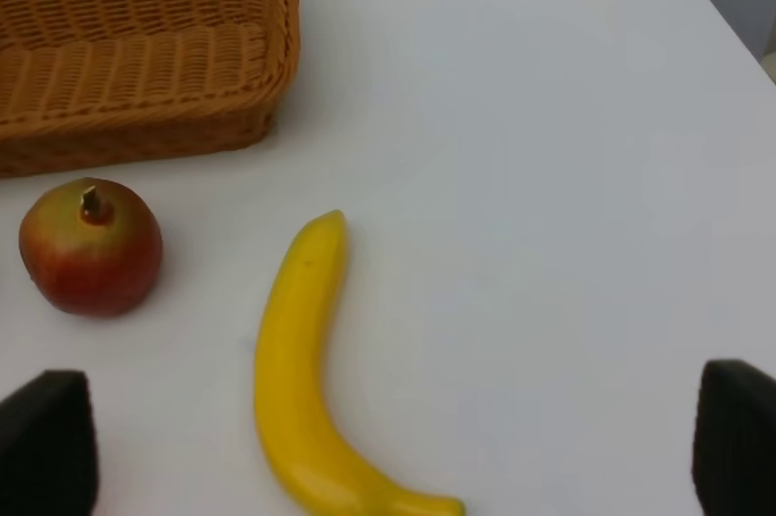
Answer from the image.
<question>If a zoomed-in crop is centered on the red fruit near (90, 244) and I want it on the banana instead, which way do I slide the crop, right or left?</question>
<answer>right</answer>
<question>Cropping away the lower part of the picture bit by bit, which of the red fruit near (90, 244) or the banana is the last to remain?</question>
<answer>the red fruit</answer>
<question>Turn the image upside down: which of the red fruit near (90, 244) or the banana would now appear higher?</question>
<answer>the banana</answer>
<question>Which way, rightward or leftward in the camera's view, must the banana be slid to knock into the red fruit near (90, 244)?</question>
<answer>leftward</answer>
